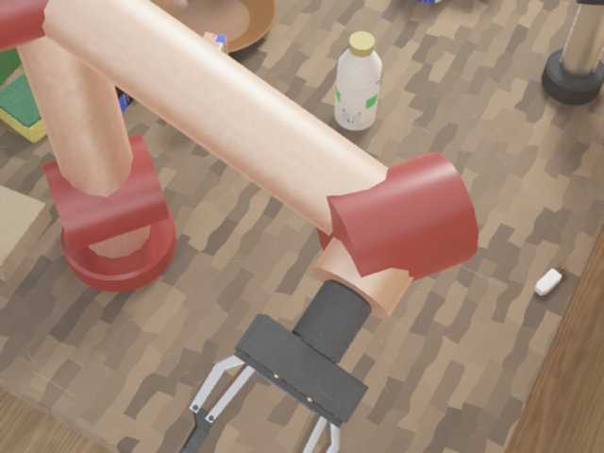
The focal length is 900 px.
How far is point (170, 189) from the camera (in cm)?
111.4
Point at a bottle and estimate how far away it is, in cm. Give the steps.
Position in the image: (358, 83)
Endpoints: (337, 78), (378, 83)
Size in the image = √((378 − 337)² + (83 − 78)²) = 41 px
True size ≈ 5.1 cm
Depth = focal length × true size / size in the image = 900 × 5.1 / 41 = 112.0 cm
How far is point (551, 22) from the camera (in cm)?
128.2
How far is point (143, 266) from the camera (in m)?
1.012
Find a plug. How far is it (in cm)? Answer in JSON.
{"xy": [550, 279], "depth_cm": 103.5}
